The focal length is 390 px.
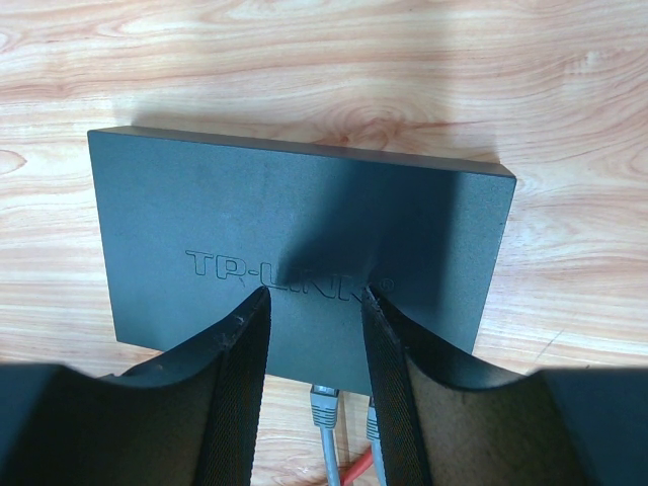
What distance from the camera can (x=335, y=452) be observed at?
20.2 cm

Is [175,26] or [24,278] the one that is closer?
[175,26]

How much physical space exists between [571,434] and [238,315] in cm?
8.8

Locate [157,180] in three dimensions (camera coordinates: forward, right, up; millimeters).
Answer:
(151, -62, 23)

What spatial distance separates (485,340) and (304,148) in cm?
11.5

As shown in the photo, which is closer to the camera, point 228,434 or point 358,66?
point 228,434

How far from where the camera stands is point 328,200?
0.138 m

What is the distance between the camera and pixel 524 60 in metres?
0.133

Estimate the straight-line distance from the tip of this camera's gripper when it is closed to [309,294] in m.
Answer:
0.006

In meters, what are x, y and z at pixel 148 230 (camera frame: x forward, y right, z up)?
(0.160, -0.070, 0.004)

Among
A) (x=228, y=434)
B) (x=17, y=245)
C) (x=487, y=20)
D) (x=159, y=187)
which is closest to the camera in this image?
(x=228, y=434)

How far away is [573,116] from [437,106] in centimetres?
4.6

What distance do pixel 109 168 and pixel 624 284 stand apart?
207 millimetres

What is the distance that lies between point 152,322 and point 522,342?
164 millimetres

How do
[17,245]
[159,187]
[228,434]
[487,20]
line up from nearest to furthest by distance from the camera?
1. [228,434]
2. [487,20]
3. [159,187]
4. [17,245]

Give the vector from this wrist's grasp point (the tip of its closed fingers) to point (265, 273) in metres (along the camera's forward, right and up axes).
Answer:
(0.006, -0.020, 0.007)

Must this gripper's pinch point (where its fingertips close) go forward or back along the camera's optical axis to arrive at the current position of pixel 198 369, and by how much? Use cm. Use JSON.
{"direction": "back", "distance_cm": 7.8}

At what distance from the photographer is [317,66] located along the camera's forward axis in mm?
148

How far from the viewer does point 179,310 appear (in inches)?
6.73

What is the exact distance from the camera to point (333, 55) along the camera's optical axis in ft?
0.477

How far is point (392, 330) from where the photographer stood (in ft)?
0.317

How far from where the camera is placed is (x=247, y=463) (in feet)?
0.316

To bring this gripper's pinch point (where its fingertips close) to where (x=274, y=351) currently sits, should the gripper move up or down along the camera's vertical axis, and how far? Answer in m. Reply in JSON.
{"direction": "down", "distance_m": 0.027}

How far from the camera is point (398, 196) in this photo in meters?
0.132

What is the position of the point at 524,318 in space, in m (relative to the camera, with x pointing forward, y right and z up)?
(0.165, 0.087, -0.033)

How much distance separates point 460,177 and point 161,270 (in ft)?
0.405

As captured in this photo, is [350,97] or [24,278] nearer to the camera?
[350,97]
